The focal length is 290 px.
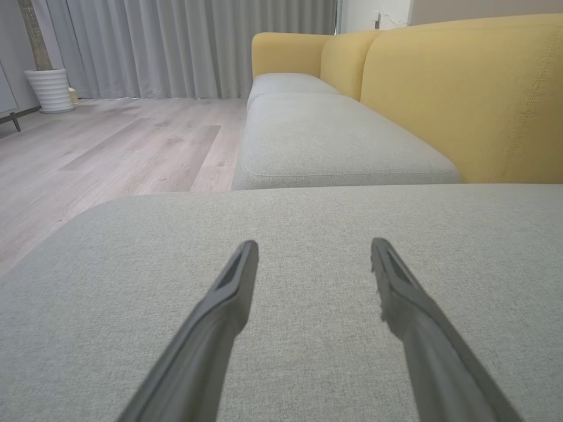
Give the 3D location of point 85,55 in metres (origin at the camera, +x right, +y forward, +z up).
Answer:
(-2.173, 3.404, 1.737)

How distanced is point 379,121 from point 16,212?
4.736 feet

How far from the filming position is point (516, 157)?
0.594 metres

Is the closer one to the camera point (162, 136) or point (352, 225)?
point (352, 225)

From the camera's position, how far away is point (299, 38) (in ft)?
8.555

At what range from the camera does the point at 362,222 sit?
36.2 centimetres

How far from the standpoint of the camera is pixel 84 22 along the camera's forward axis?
3.257m

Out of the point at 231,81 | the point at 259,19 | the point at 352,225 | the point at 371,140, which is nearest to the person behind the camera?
the point at 352,225

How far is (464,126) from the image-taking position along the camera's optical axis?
718 millimetres

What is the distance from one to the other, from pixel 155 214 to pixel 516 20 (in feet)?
2.857

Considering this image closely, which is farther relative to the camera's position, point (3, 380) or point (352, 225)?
point (352, 225)

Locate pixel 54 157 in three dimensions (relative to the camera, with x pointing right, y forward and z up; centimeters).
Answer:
(-131.5, 177.7, 31.0)

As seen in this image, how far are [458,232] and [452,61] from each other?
0.687 meters

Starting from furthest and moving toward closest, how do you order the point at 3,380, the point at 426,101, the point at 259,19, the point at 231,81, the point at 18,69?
the point at 231,81 → the point at 259,19 → the point at 18,69 → the point at 426,101 → the point at 3,380

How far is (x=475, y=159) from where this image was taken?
67.7 cm

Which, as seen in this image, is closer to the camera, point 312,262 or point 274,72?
point 312,262

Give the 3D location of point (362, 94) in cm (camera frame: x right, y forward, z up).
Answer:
(43.8, 152.6, 62.8)

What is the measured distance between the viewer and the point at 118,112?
2893mm

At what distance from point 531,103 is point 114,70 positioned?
4060 millimetres

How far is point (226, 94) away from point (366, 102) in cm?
258.7

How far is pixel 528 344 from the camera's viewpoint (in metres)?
0.204

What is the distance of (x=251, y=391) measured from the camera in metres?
0.195

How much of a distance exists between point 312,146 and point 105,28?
3.713 m
